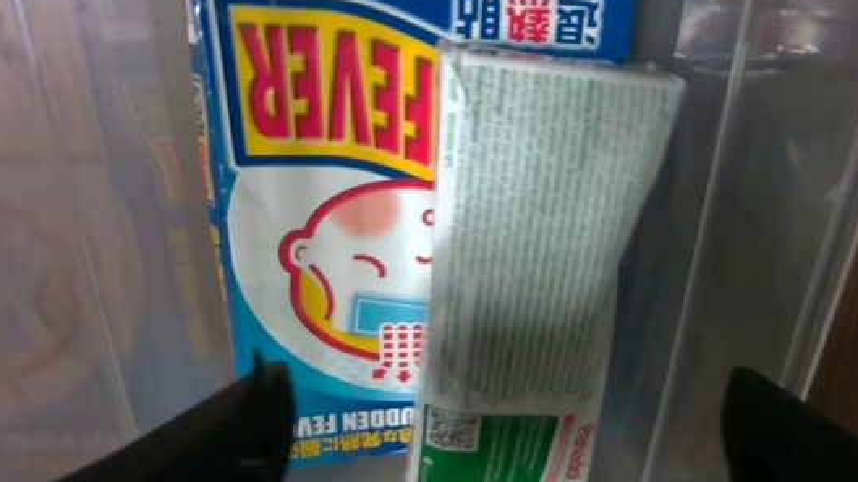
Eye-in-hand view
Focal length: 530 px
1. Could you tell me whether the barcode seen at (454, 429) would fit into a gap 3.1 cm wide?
Yes
